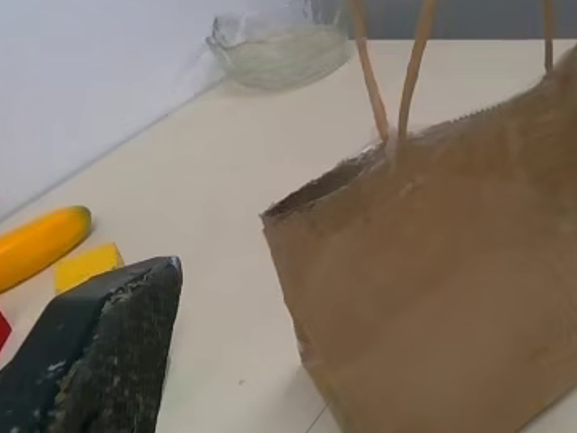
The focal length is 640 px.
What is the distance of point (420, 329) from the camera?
0.248 meters

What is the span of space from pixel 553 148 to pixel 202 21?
0.606 metres

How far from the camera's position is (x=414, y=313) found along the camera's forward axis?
0.247 meters

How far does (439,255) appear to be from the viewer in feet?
0.810

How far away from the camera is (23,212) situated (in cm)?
64.1

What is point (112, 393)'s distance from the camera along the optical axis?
7.5cm

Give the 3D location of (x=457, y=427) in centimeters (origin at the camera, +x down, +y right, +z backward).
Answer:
(8.8, 7.0, -25.5)

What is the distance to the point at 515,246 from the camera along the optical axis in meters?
0.256

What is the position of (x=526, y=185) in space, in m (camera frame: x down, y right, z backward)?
(-0.013, 0.098, -0.253)

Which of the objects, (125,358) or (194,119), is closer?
(125,358)

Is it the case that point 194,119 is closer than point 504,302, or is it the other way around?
point 504,302

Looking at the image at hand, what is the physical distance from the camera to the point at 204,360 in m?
0.375

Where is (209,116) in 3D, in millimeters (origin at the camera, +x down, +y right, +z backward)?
(-112, -89, -726)

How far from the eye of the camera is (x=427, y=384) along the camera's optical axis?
0.250 metres

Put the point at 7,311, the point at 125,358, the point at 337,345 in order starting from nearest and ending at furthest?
the point at 125,358, the point at 337,345, the point at 7,311

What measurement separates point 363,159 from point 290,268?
0.048 m

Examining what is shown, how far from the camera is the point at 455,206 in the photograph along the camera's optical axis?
9.64 inches

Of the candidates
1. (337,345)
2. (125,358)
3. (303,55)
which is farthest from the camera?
(303,55)

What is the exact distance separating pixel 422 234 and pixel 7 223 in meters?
0.498

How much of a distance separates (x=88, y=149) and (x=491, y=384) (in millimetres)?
550

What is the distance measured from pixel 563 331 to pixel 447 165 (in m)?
0.096

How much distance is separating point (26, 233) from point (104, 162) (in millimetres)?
183
